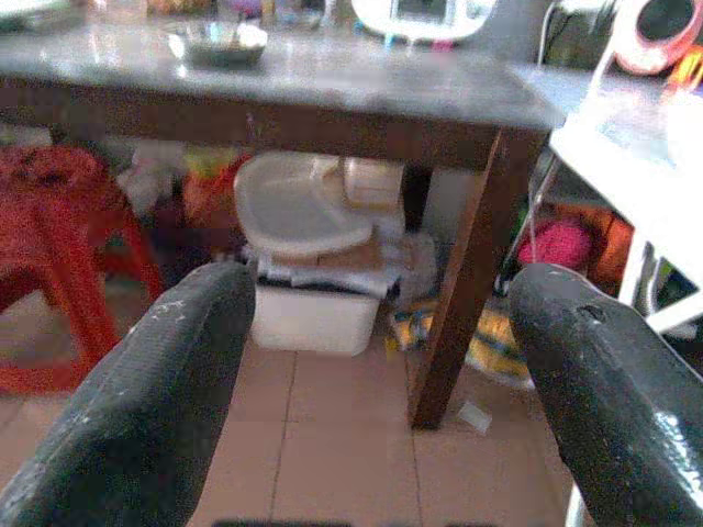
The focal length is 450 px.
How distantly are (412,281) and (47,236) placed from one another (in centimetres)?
72.1

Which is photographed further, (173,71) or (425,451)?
(425,451)

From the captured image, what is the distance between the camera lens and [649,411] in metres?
0.057

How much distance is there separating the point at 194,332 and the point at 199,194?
113.5cm

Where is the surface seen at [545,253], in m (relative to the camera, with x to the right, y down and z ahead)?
(0.429, -0.025, 1.030)

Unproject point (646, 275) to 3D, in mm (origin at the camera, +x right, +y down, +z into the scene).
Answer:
(365, 14, 569)

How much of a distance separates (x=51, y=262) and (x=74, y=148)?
0.276 metres

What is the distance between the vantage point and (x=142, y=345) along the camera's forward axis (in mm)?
66

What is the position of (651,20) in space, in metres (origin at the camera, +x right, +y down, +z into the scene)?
(0.478, -0.398, 0.731)

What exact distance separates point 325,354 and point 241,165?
1.786ft

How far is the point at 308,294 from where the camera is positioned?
97.5cm

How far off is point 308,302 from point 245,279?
2.970 ft

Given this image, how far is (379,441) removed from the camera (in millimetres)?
931

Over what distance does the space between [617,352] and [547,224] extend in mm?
1071

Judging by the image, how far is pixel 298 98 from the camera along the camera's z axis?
0.514m

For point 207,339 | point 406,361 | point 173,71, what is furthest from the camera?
point 406,361

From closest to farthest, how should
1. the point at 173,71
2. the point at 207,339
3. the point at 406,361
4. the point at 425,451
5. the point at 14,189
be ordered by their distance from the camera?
the point at 207,339 → the point at 173,71 → the point at 14,189 → the point at 425,451 → the point at 406,361

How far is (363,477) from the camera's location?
87.1 cm

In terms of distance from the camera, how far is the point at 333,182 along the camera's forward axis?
119.7 cm

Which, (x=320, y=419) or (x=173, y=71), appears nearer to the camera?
(x=173, y=71)

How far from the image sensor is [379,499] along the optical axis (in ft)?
2.754

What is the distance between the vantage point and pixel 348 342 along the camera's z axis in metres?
1.072
